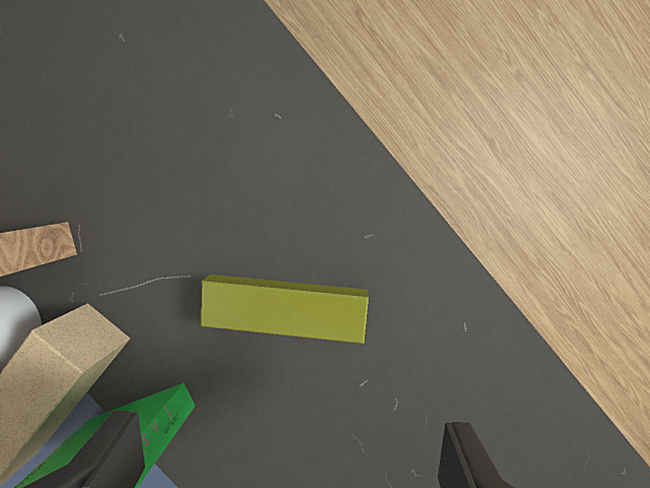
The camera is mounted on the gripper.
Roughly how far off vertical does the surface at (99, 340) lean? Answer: 0 deg.
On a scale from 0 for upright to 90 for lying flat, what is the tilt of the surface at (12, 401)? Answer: 90 deg.
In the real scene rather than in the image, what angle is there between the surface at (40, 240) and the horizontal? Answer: 90 deg.
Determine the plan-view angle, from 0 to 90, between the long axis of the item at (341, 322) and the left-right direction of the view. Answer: 4 deg.
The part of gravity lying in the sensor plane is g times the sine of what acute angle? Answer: 11 deg.
